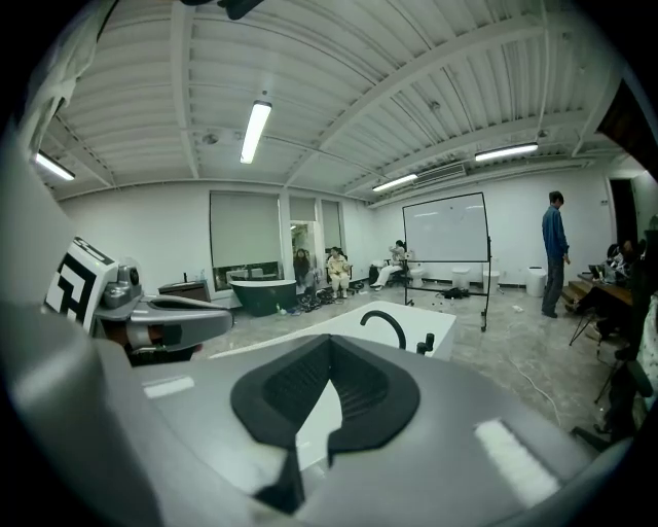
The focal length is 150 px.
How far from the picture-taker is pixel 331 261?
3385 mm

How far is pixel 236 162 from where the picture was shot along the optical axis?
2215 mm

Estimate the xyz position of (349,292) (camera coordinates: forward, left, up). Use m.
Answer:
(3.567, -0.397, -0.783)

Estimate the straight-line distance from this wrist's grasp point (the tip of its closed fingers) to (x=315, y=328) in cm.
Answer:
99.8

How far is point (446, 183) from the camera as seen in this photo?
278.6 cm

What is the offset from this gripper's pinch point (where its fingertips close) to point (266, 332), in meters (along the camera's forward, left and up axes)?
(1.812, 0.892, -0.958)

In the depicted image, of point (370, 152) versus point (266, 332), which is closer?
point (266, 332)

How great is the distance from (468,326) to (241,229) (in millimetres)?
4100

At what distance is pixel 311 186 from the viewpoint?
344.8cm

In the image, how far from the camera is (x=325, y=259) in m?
3.955

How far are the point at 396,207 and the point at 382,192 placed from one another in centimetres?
62.0

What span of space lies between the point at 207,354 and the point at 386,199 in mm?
5118

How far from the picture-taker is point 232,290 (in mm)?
2704

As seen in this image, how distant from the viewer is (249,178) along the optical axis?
264.6cm

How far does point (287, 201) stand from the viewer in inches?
132.03

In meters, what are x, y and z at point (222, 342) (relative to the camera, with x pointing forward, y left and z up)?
(1.607, 1.410, -1.065)

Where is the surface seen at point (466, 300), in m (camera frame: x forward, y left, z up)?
(2.181, -2.366, -0.716)

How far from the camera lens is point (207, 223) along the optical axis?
245.1 cm

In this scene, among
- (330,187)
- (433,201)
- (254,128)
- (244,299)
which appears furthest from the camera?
(330,187)

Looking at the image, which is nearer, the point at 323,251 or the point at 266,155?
the point at 266,155

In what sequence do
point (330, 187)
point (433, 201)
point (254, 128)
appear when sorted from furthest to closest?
1. point (330, 187)
2. point (433, 201)
3. point (254, 128)

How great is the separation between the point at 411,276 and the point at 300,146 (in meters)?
3.542

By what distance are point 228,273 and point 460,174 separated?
16.961 feet

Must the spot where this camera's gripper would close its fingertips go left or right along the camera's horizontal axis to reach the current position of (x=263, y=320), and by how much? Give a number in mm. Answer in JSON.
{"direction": "left", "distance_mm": 1110}

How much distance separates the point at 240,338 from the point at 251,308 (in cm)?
70.2

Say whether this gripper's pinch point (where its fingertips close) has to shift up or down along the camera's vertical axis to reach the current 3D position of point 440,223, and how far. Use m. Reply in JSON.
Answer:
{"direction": "up", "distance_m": 0.533}
